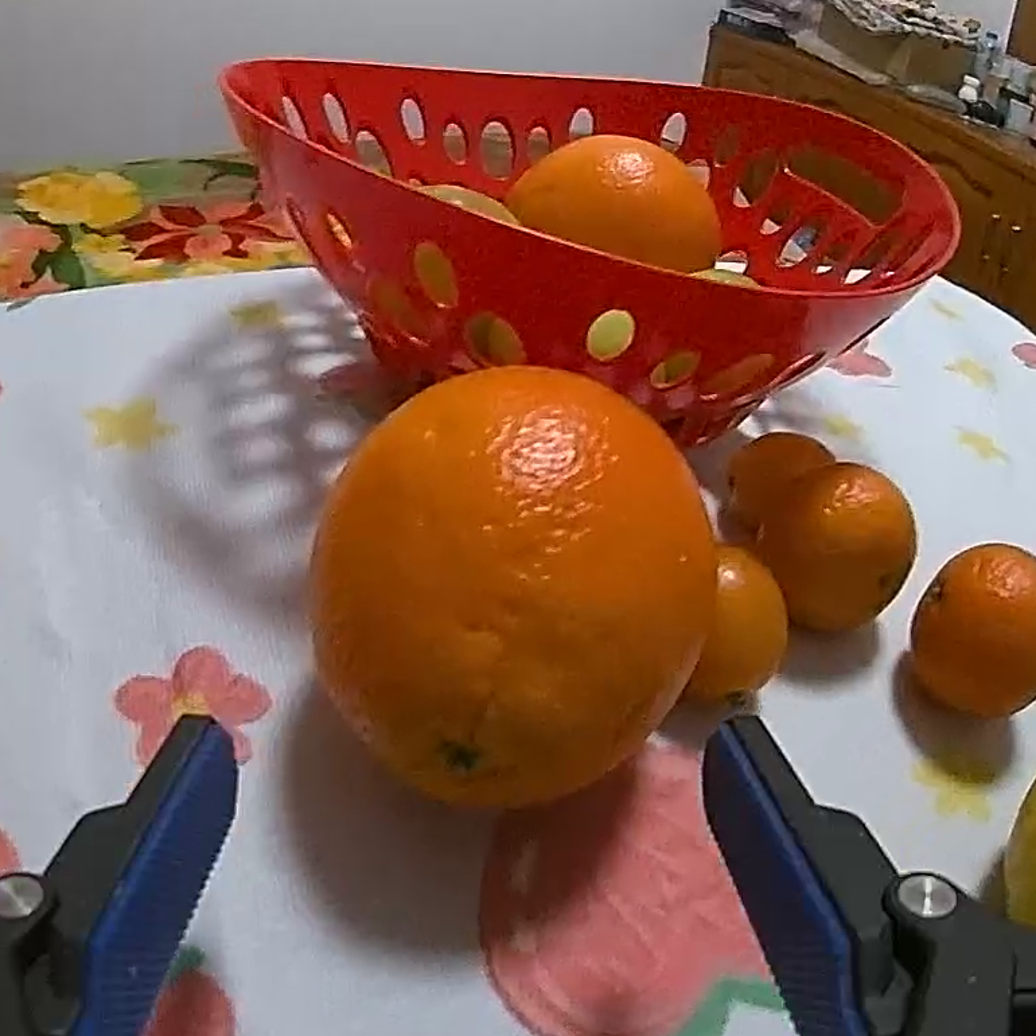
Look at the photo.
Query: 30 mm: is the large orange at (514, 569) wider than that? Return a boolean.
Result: true
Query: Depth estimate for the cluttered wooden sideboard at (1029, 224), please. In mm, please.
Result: 1224 mm
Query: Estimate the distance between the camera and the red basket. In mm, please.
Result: 181 mm
